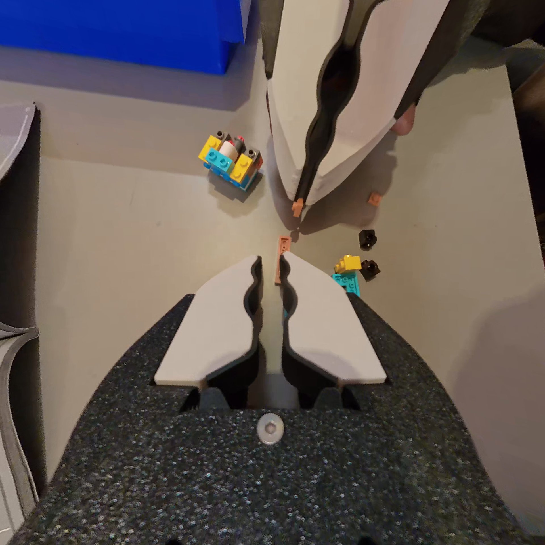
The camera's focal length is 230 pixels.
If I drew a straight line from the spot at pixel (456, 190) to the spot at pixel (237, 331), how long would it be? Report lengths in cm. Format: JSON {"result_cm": 19.5}
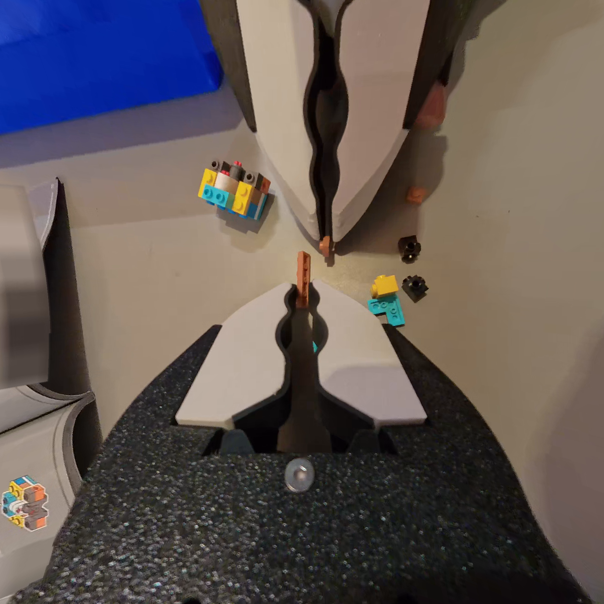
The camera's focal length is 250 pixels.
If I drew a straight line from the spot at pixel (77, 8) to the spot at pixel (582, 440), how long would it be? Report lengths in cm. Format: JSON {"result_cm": 31.7}
